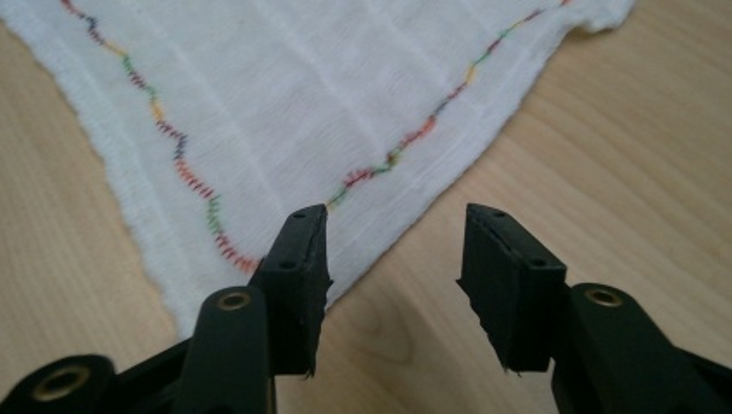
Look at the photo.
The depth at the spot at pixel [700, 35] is 0.201m.
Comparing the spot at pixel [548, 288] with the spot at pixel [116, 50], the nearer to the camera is the spot at pixel [548, 288].
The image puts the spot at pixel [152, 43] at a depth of 0.181m.
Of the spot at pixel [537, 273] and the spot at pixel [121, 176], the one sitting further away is the spot at pixel [121, 176].
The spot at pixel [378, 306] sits 0.128m from the camera.
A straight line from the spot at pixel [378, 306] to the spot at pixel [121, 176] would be 0.112m long.
